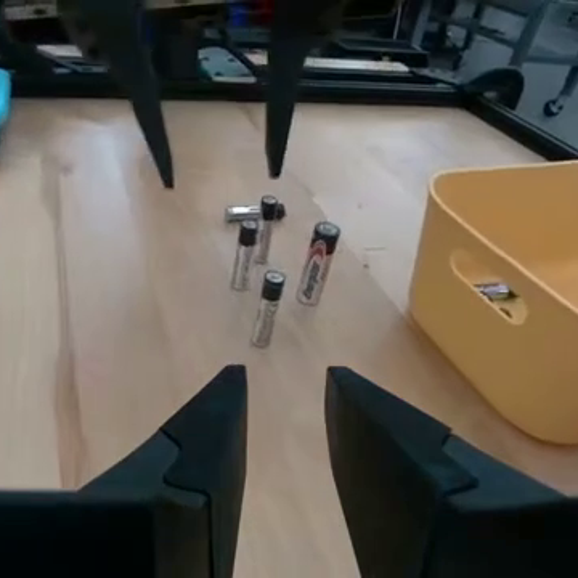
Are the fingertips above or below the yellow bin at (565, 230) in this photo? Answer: In the photo, the fingertips are below the yellow bin at (565, 230).
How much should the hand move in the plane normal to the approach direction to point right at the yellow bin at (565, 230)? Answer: To center the yellow bin at (565, 230) on the tool axis, the gripper moves 0.210 metres right and 0.028 metres down.
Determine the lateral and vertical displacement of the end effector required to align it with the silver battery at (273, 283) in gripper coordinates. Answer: In the gripper's own frame, pointing the fingers straight at the silver battery at (273, 283) calls for a shift of 0.006 metres right and 0.027 metres down.
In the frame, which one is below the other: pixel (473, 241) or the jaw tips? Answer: In the frame, the jaw tips are below pixel (473, 241).
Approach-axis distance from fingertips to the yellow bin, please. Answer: The approach depth from the fingertips to the yellow bin is about 0.245 metres.
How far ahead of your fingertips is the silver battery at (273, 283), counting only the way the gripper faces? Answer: The silver battery at (273, 283) lies ahead of the gripper tips, along the gripper axis, by 0.136 metres.
